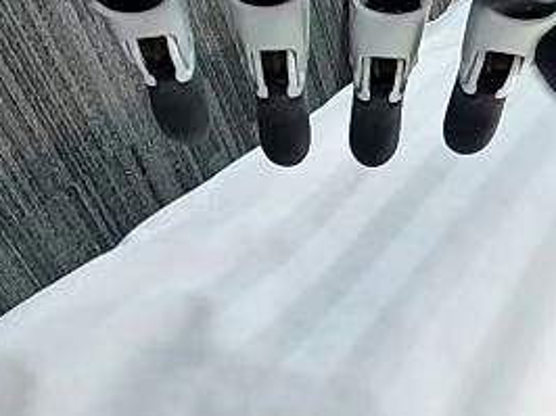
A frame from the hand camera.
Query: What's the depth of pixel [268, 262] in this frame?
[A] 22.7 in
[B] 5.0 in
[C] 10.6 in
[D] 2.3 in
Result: [C] 10.6 in
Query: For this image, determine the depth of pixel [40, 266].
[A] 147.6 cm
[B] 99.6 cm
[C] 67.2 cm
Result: [C] 67.2 cm
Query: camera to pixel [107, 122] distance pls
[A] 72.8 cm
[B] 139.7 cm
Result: [A] 72.8 cm
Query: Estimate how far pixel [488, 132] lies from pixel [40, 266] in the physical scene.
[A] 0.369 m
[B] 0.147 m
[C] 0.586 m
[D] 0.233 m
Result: [C] 0.586 m
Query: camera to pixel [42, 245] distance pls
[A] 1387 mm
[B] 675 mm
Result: [B] 675 mm
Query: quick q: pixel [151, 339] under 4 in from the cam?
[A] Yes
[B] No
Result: [B] No
